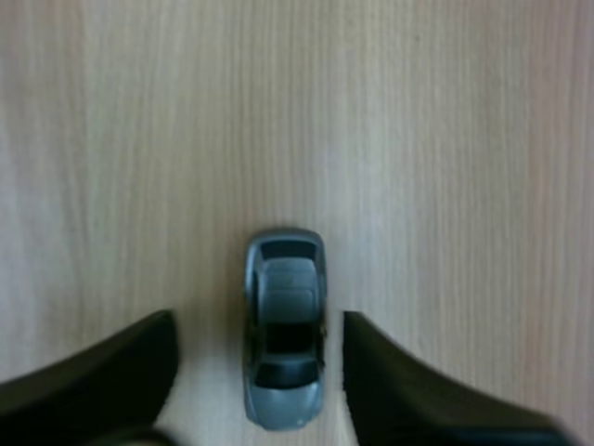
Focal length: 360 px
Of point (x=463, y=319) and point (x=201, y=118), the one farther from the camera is point (x=463, y=319).
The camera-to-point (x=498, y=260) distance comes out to 13.3 centimetres.
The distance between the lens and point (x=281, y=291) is 10.7 centimetres.
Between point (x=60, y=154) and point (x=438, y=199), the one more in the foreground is point (x=60, y=154).
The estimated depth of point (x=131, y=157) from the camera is 10.7 centimetres.
